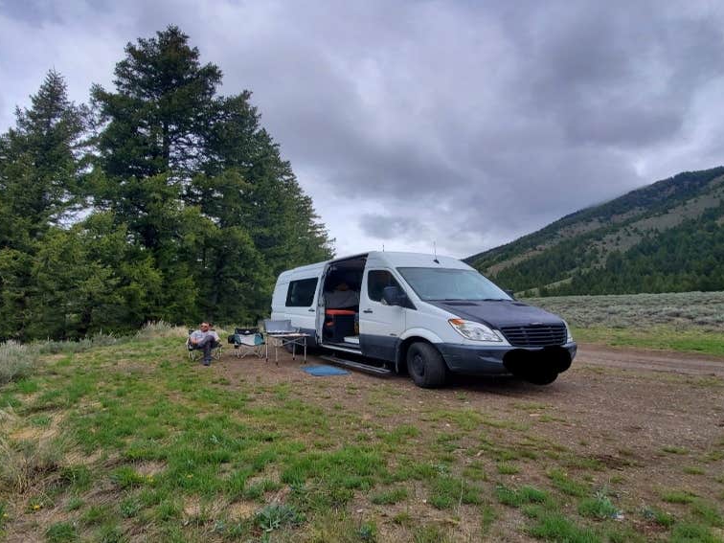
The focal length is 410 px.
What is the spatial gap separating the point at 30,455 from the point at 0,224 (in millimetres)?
19432

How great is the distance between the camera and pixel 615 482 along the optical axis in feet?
11.2

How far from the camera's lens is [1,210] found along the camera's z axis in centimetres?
1608

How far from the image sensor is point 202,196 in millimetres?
21353

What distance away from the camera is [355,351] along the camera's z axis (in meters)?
8.75

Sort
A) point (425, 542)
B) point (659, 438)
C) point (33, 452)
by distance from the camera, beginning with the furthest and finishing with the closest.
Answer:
point (659, 438)
point (33, 452)
point (425, 542)

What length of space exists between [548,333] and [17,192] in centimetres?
2170

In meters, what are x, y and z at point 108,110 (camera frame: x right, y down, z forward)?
(-12.55, -7.95, 18.76)

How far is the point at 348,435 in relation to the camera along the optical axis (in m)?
4.25

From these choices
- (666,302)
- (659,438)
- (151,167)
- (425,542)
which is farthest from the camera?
(666,302)

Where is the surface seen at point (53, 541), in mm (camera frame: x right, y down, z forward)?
(-1885, 1647, 2272)

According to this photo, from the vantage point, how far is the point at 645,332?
1976 cm

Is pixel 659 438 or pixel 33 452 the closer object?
pixel 33 452

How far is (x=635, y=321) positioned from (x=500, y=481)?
26259 mm

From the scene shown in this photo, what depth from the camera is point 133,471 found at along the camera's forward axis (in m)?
3.14

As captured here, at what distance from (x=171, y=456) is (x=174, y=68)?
75.7 ft

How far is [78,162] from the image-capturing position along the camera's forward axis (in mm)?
18909

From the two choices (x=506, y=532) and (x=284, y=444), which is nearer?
(x=506, y=532)

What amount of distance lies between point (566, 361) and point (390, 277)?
123 inches

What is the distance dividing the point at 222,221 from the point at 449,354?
19.1 meters

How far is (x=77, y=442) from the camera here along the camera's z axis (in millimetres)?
3705

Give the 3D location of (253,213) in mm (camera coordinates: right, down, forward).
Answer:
(-7013, -3703, 25255)

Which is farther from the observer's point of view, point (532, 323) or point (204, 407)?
point (532, 323)
